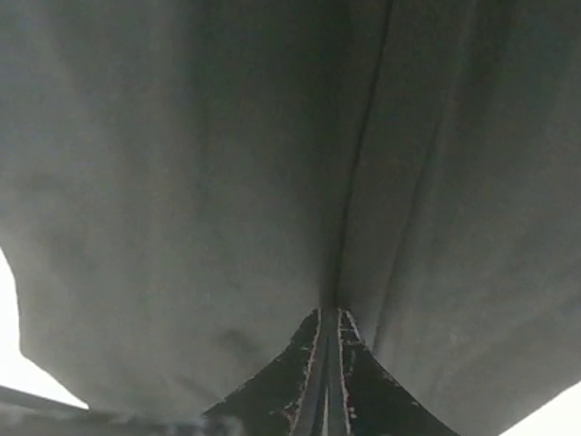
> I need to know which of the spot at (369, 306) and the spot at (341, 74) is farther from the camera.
The spot at (369, 306).
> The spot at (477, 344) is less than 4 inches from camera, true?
No.
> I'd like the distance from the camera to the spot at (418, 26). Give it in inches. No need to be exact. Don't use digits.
Four inches.
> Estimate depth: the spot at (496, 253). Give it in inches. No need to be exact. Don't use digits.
Six inches.
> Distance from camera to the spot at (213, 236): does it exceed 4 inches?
Yes.
